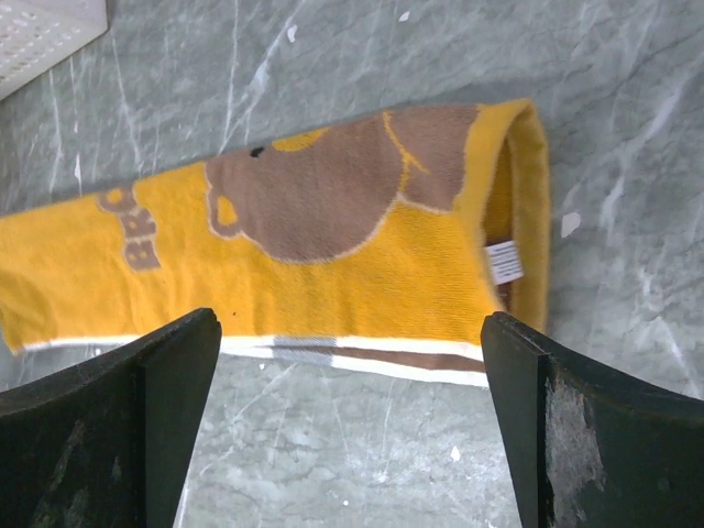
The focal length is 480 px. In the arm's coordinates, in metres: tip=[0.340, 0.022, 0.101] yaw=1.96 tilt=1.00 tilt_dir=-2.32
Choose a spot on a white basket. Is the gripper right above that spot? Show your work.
White basket: at (18, 35)
Where the gripper would land: (445, 304)
Gap right in the picture ≈ -0.351 m
Gap up in the picture ≈ 0.198 m
Picture right, in the arm's axes = (cos(yaw), sin(yaw)) = (cos(1.96), sin(1.96)) = (-0.379, 0.925)
Picture up, in the arm's axes = (-sin(yaw), cos(yaw)) = (-0.925, -0.379)
Move = gap right × picture right + gap up × picture up = -0.351 × (-0.379, 0.925) + 0.198 × (-0.925, -0.379) = (-0.050, -0.400) m
Goal = tip + move = (0.340, 0.022) + (-0.050, -0.400) = (0.290, -0.378) m
Length of the move = √((-0.050)² + (-0.400)²) = 0.403 m
Lined up (within 0.02 m)? 0.403 ≥ 0.02, so no
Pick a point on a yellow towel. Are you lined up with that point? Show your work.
Yellow towel: at (316, 233)
Where the gripper would land: (445, 304)
Gap right in the picture ≈ -0.075 m
Gap up in the picture ≈ 0.033 m
Picture right, in the arm's axes = (cos(yaw), sin(yaw)) = (cos(1.96), sin(1.96)) = (-0.379, 0.925)
Picture up, in the arm's axes = (-sin(yaw), cos(yaw)) = (-0.925, -0.379)
Move = gap right × picture right + gap up × picture up = -0.075 × (-0.379, 0.925) + 0.033 × (-0.925, -0.379) = (-0.002, -0.082) m
Goal = tip + move = (0.340, 0.022) + (-0.002, -0.082) = (0.338, -0.060) m
Length of the move = √((-0.002)² + (-0.082)²) = 0.082 m
Lined up (within 0.02 m)? 0.082 ≥ 0.02, so no
